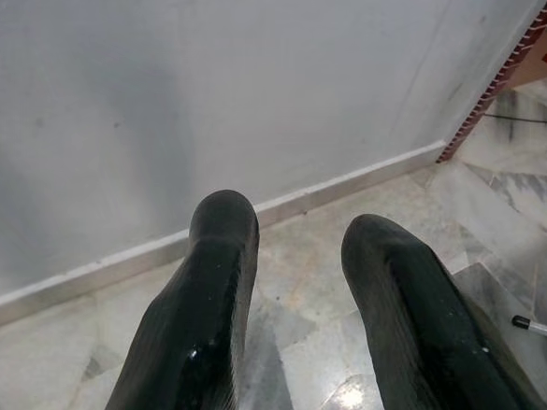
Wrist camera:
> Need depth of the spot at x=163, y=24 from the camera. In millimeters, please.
The depth is 462 mm.
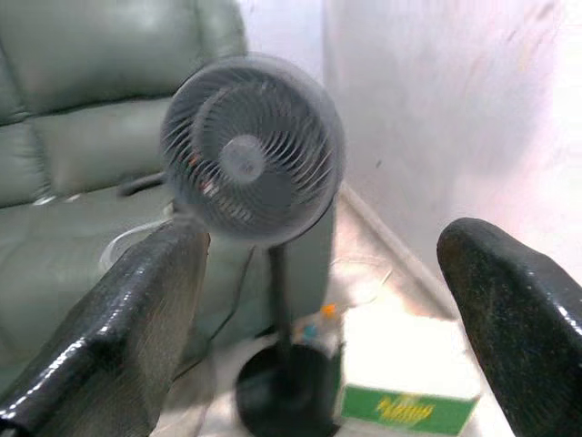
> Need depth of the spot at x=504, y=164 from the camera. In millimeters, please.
The depth is 786 mm.
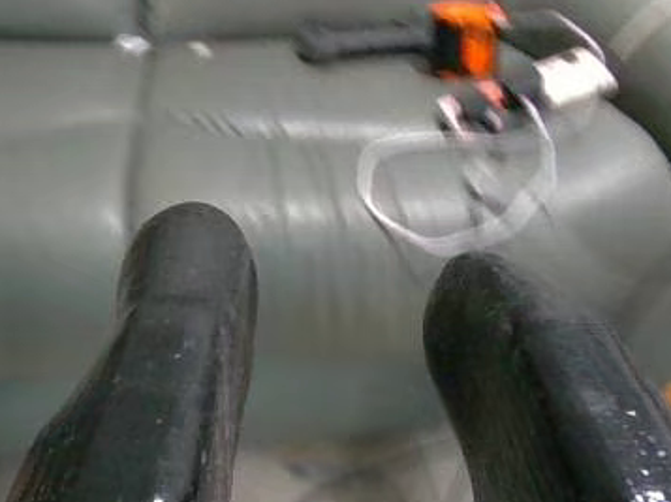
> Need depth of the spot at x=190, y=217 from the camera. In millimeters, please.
The depth is 96 mm.
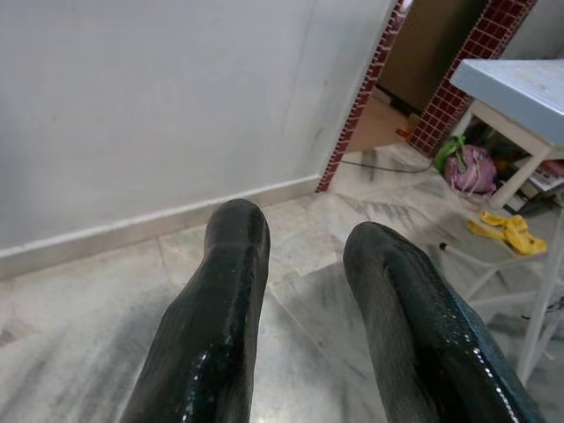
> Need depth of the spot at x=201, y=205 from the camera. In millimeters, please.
The depth is 1117 mm.
